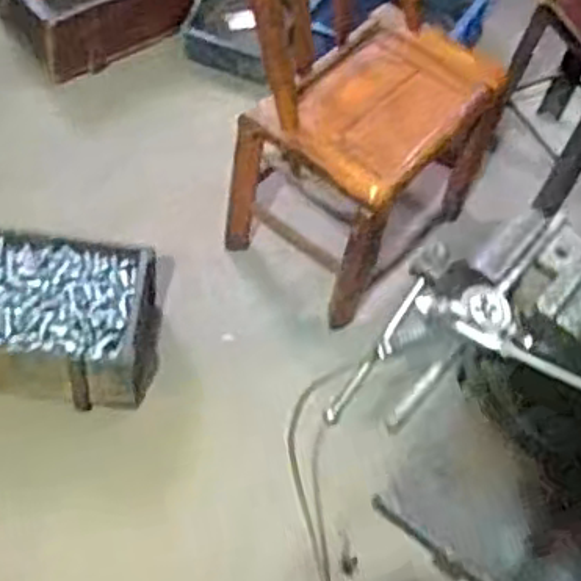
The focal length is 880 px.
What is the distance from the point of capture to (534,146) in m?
1.921

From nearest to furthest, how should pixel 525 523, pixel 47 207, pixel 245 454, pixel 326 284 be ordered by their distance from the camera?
pixel 525 523, pixel 245 454, pixel 326 284, pixel 47 207

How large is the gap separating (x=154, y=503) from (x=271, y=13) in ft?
2.567

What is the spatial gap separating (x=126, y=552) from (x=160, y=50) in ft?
3.650

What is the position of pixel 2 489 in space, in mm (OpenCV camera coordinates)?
(-465, 321, 1391)

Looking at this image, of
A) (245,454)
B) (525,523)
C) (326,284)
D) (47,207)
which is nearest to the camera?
(525,523)

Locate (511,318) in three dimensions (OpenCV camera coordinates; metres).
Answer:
(0.194, 0.026, 0.786)

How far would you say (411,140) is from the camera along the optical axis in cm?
150.6

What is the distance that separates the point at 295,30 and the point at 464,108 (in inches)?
12.86

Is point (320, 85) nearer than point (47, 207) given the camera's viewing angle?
Yes

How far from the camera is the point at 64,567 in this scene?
1.361 m

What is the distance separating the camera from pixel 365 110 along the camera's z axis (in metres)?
1.496

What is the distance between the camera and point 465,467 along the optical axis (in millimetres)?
856

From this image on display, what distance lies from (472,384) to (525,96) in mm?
1350

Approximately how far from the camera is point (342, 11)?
4.780 feet

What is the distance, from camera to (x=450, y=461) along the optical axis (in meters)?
0.858

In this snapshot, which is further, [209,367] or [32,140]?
[32,140]

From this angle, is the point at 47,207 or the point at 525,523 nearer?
the point at 525,523

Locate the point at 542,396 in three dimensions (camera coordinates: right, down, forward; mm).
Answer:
(249, 106, 875)

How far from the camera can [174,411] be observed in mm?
1505

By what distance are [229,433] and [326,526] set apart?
0.230 meters

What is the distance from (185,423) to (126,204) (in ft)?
2.092

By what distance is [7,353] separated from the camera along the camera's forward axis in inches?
55.33
